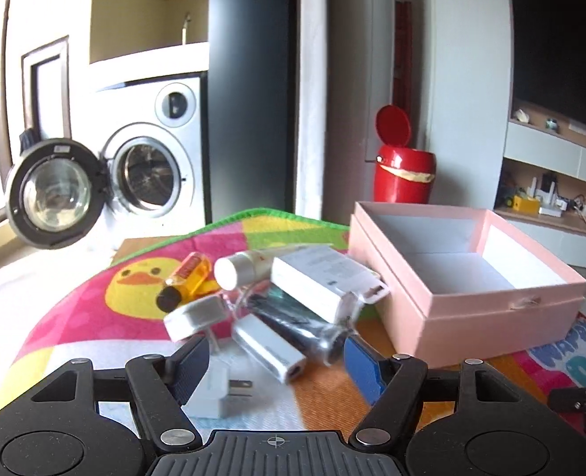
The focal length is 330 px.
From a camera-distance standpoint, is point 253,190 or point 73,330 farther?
point 253,190

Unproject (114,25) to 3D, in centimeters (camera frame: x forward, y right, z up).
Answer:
(126.7, -88.8, 112.2)

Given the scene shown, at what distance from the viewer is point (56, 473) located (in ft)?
0.121

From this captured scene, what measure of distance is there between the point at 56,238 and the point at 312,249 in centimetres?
140.7

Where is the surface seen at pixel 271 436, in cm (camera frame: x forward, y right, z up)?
(5.9, -0.4, -4.1)

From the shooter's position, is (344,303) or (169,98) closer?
(344,303)

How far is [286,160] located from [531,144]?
1.353m

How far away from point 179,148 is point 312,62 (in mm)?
624

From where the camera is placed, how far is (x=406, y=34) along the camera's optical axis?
59.90 inches

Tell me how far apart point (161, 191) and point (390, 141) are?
1.056 metres

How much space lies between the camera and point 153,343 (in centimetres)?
23.9

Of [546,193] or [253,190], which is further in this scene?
[546,193]

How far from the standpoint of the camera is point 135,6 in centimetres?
136.7

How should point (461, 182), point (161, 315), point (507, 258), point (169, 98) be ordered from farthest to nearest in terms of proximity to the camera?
point (461, 182) → point (169, 98) → point (507, 258) → point (161, 315)

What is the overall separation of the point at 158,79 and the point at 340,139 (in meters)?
0.815

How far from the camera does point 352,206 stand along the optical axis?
150.8 centimetres

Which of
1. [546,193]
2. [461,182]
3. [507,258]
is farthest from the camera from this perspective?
[546,193]

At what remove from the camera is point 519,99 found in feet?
4.534

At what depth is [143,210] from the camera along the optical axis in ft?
4.657

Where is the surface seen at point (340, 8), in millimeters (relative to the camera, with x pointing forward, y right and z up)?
(1167, 217, 988)

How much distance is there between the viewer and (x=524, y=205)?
1.631 m

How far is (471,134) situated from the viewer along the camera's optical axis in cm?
145.9

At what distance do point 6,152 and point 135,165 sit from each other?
3.320ft
